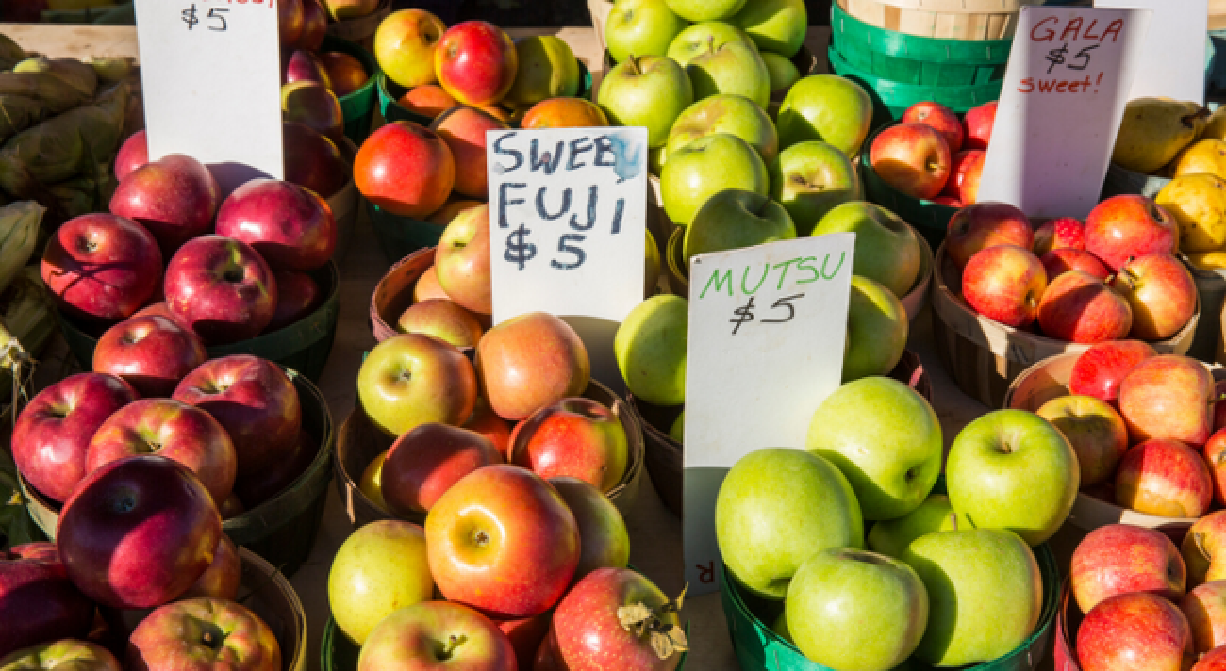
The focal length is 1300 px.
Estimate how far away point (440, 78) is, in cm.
111.2
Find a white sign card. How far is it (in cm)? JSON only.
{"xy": [757, 366], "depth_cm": 70.0}
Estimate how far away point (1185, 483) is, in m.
0.72
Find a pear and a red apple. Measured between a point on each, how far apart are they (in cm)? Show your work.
Pear: pixel (1157, 132), depth ≈ 101.5 cm
Red apple: pixel (132, 532), depth ≈ 59.9 cm
Gap in the image plane ≈ 69.0 cm
Depth gap = 101.5 - 59.9 = 41.6 cm
Distance = √(gap in the image plane² + depth gap²) = √(69.0² + 41.6²) = 80.6 cm
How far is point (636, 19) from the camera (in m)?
1.18
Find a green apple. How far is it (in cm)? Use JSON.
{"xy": [781, 517], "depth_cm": 64.8}
